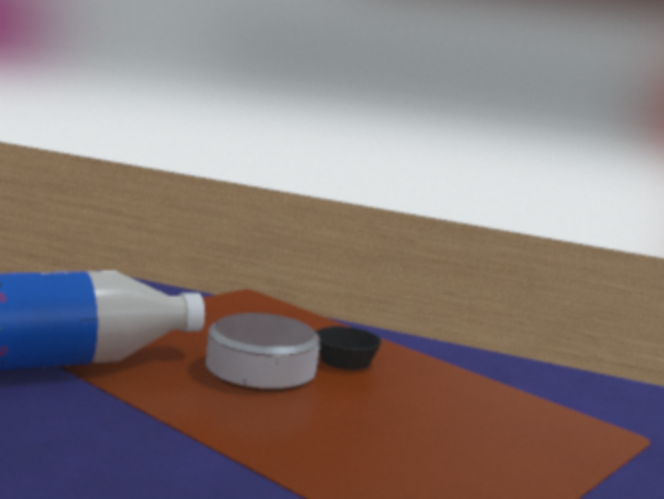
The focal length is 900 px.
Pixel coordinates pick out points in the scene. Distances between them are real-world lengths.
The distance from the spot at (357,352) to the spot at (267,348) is 4 inches.
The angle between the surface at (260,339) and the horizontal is 2°.
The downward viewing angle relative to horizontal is 14°.
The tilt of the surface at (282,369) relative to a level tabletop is 90°.
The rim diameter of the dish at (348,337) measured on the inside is 2 inches.
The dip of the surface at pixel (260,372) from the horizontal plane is 90°.
